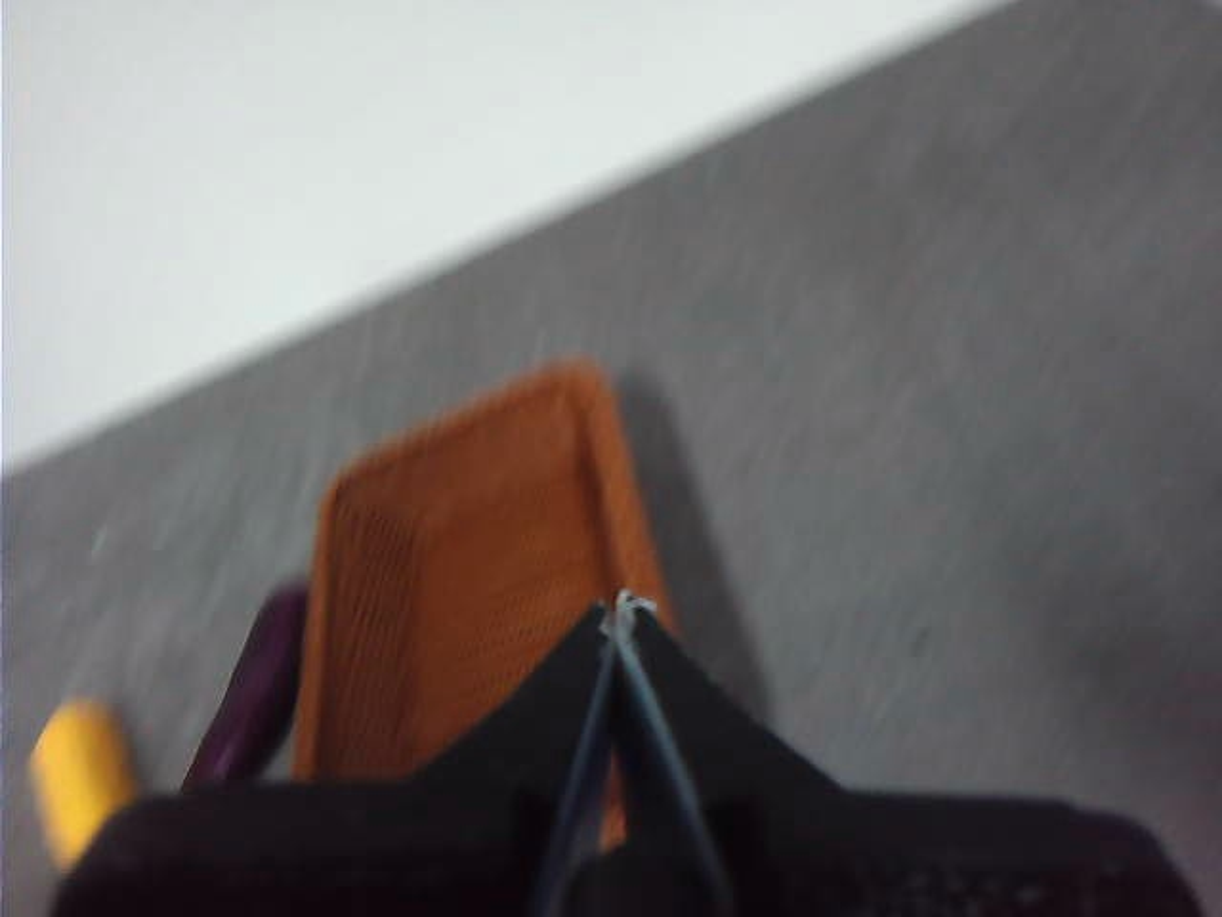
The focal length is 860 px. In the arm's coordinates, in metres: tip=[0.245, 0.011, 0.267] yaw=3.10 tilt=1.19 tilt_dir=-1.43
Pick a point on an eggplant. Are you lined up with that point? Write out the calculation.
Eggplant: pixel (249, 730)
Where the gripper would land if lowered vertically: below the image
Offset right in the image ≈ -0.318 m
Offset up in the image ≈ 0.145 m
Image right, in the arm's axes = (cos(yaw), sin(yaw)) = (cos(3.10), sin(3.10)) = (-0.999, 0.042)
Image up, in the arm's axes = (-sin(yaw), cos(yaw)) = (-0.042, -0.999)
Move = offset right * image right + offset up * image up = -0.318 * (-0.999, 0.042) + 0.145 * (-0.042, -0.999) = (0.312, -0.158) m
Target = tip + move = (0.245, 0.011) + (0.312, -0.158) = (0.557, -0.147) m
Distance to move = sqrt(0.312^2 + (-0.158)^2) = 0.350 m
Lined up (within 0.02 m)? 0.350 >= 0.02, so no
